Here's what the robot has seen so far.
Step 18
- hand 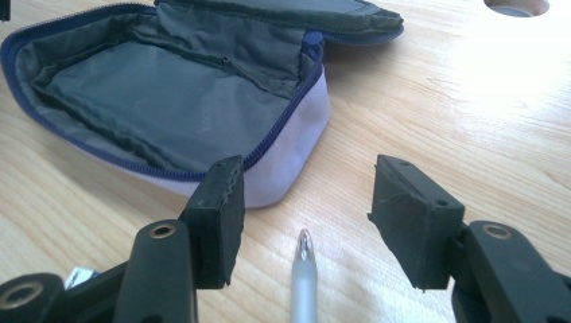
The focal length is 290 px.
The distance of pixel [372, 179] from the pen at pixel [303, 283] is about 2.7 inches.
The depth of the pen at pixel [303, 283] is 5.0 inches.
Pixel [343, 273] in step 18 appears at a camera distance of 5.4 inches.
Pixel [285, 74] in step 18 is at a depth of 8.2 inches.
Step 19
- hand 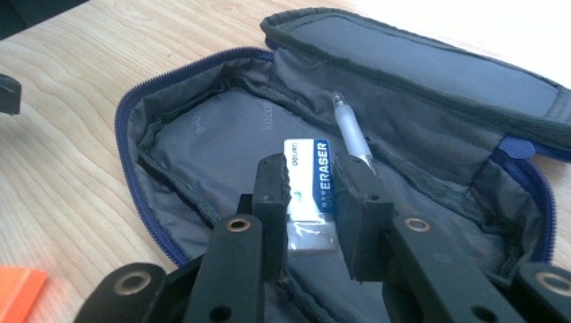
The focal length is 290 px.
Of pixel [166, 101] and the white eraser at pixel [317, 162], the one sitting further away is pixel [166, 101].
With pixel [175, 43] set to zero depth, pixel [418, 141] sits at -4.4 inches.
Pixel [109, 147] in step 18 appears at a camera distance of 6.5 inches.
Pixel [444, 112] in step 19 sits 6.1 inches from the camera.
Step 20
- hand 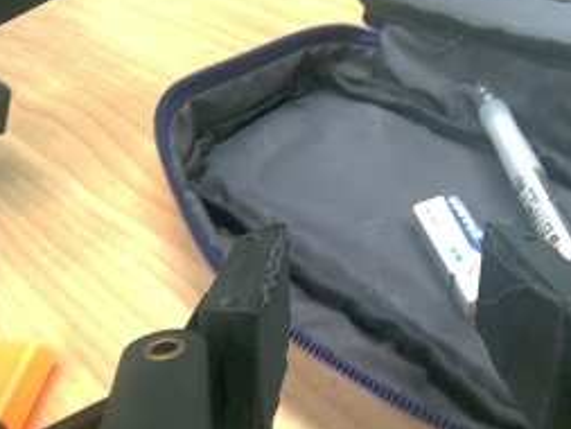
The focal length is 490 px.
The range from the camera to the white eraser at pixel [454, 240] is 6.2 inches.
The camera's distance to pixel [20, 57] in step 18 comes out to 7.9 inches.
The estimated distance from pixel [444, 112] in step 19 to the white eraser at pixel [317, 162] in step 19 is 3.6 inches.
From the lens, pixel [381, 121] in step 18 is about 7.4 inches away.
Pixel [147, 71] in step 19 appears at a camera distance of 10.2 inches.
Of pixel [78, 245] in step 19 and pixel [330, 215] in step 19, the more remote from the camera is pixel [78, 245] in step 19.
